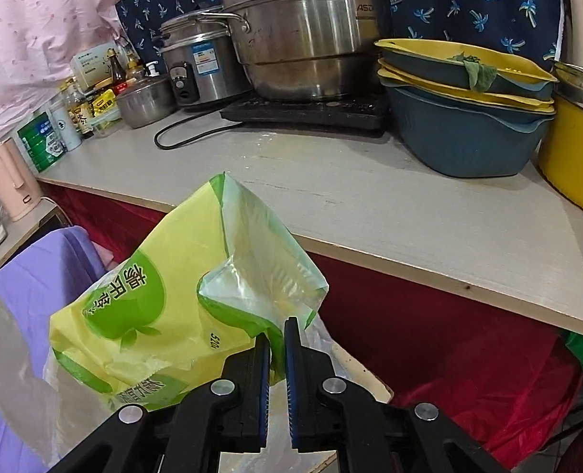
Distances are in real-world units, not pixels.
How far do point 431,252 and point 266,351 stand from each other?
182 millimetres

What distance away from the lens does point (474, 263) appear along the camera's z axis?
207 millimetres

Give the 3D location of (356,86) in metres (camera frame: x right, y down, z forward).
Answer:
(0.101, -0.231, 0.405)

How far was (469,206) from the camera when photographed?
263mm

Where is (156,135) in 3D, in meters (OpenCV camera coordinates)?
(-0.281, -0.217, 0.556)

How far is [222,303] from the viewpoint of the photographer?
3.64 inches

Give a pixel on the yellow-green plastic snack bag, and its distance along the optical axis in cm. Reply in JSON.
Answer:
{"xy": [160, 312], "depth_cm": 11.5}

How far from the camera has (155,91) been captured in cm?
66.0

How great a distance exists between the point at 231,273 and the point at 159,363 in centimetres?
5.4

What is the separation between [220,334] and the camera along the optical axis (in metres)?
0.104

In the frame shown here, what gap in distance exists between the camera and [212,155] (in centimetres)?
43.2

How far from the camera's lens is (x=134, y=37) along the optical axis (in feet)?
2.934

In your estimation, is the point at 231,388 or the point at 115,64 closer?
the point at 231,388

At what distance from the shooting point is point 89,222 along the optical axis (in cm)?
79.4

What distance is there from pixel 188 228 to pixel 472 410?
537 millimetres

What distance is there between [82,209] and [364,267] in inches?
35.78

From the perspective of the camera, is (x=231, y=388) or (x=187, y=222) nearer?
(x=231, y=388)

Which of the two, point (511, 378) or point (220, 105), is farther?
point (220, 105)
